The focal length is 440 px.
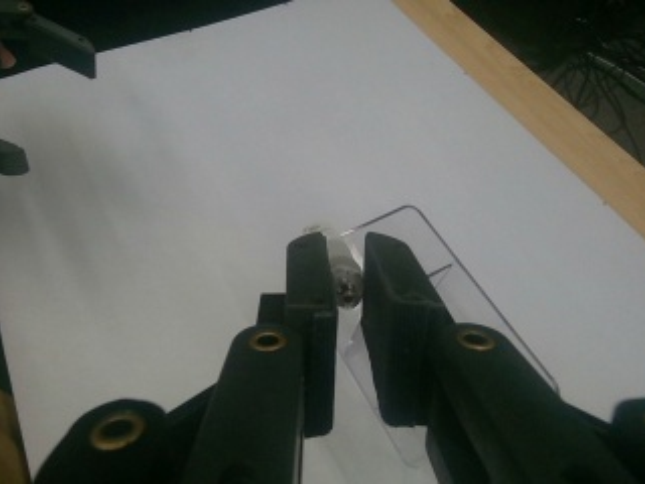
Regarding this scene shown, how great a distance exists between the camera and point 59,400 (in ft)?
0.93

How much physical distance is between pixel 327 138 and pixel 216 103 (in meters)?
0.12

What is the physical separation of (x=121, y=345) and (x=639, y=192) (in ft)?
1.66

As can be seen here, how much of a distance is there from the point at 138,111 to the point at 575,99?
1665 mm

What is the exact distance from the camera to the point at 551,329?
351 mm

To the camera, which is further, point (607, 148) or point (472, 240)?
point (607, 148)

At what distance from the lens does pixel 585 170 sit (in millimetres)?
468

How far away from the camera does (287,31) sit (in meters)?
0.51

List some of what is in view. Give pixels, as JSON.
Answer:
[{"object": "small pale tube", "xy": [343, 273]}]

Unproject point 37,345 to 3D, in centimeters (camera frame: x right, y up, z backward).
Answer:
(-20.4, -7.4, -29.9)

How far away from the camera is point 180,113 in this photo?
16.82 inches

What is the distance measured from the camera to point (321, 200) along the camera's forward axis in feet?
1.28

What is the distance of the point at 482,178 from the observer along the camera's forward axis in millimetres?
424

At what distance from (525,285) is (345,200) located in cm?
16.4

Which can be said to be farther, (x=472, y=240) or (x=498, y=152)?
(x=498, y=152)

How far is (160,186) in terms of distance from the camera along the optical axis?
38.0 cm

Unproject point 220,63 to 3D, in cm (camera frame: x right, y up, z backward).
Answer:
(-11.2, 19.5, -47.1)

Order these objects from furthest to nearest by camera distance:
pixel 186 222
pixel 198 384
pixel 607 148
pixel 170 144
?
pixel 607 148
pixel 170 144
pixel 186 222
pixel 198 384
